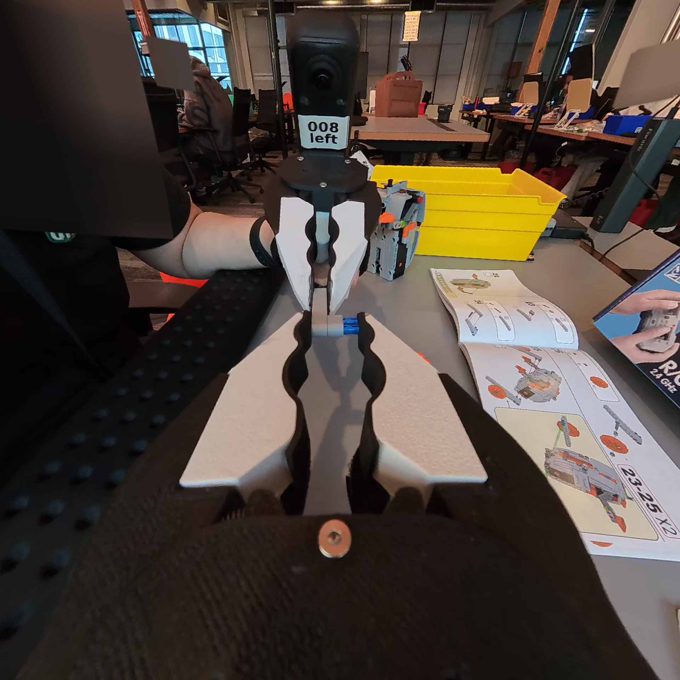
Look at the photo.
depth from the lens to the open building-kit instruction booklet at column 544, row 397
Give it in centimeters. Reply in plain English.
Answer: In this image, the depth of the open building-kit instruction booklet at column 544, row 397 is roughly 25.0 centimeters.
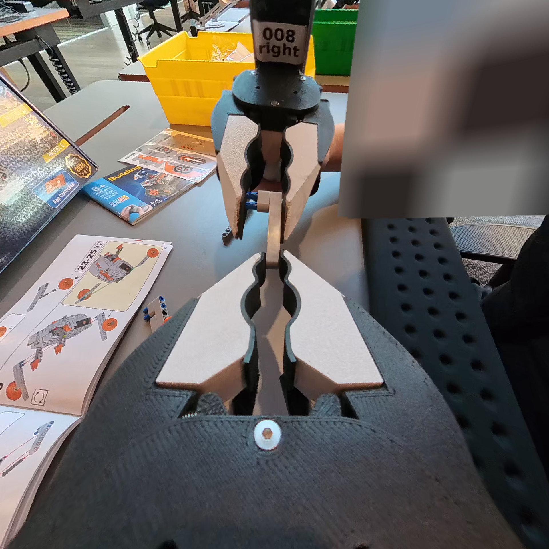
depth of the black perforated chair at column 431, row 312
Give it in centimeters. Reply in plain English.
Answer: In this image, the depth of the black perforated chair at column 431, row 312 is roughly 21.4 centimeters.
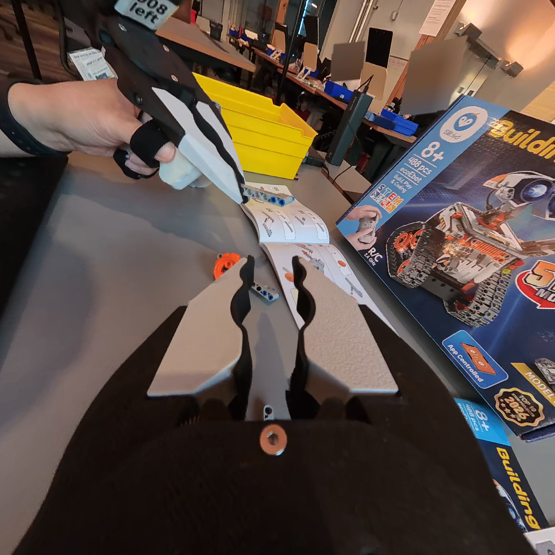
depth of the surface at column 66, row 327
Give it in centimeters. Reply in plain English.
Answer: In this image, the depth of the surface at column 66, row 327 is roughly 17.7 centimeters.
